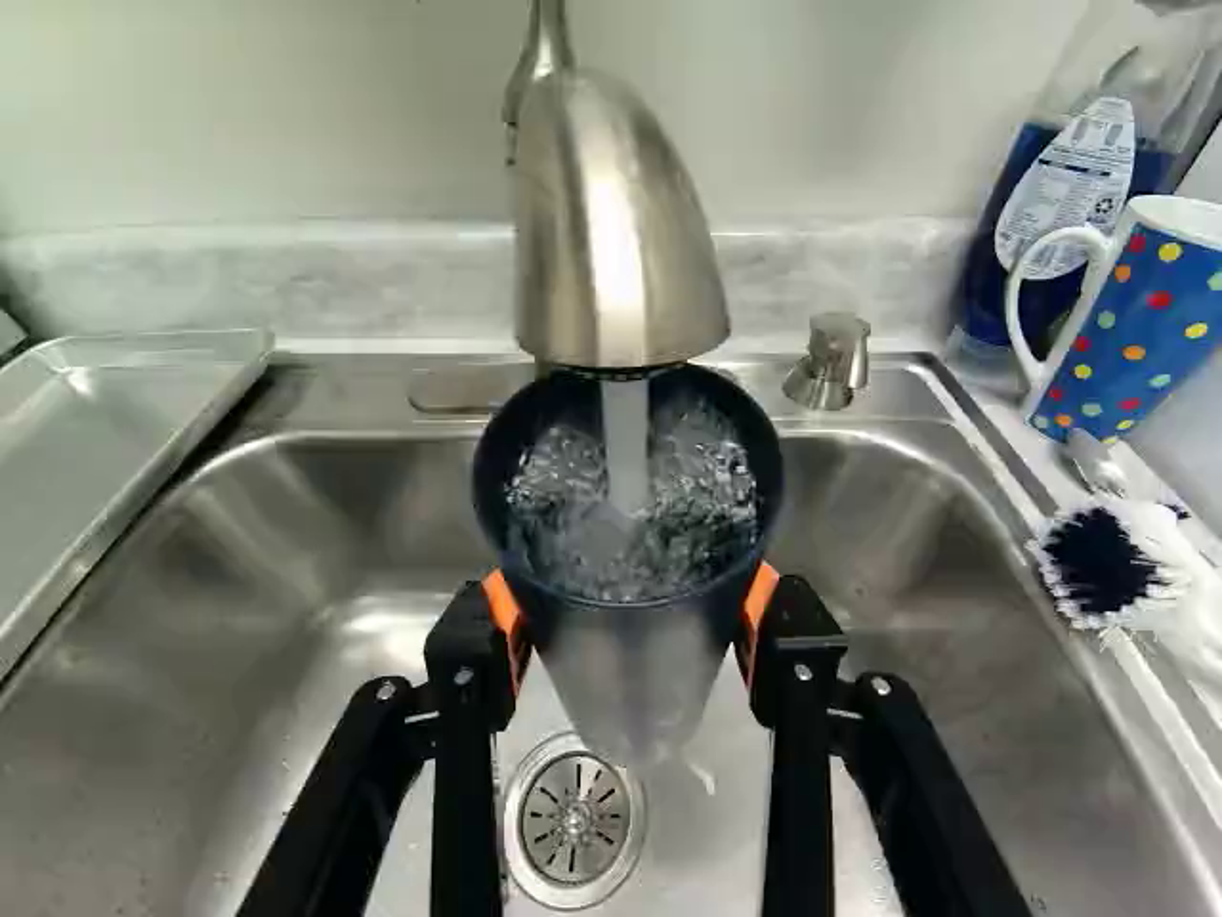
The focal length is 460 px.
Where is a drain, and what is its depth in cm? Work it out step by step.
Location: (575, 810)
Endpoints: (510, 785), (629, 871)
Apparent span = √((629 - 510)² + (871 - 785)²) = 147 px
True span ≈ 11.1 cm
Depth = focal length · true span / apparent span = 460 · 11.1 / 147 = 34.7 cm
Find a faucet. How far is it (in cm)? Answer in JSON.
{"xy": [621, 291], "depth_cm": 9.5}
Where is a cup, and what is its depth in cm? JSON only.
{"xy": [1142, 325], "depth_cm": 25.2}
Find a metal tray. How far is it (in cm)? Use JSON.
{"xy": [104, 415], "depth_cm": 34.9}
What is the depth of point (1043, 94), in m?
0.31
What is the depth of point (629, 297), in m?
0.10
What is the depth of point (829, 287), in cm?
38.4
